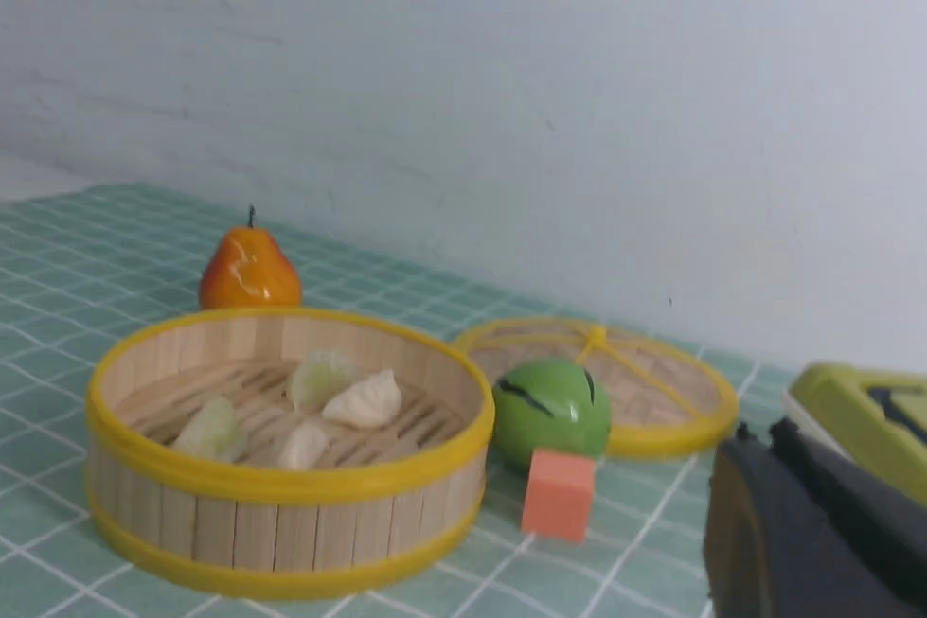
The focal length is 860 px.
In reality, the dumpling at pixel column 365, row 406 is three centimetres wide.
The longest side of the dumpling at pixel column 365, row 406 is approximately four centimetres.
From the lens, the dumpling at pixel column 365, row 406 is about fifty-two centimetres away.
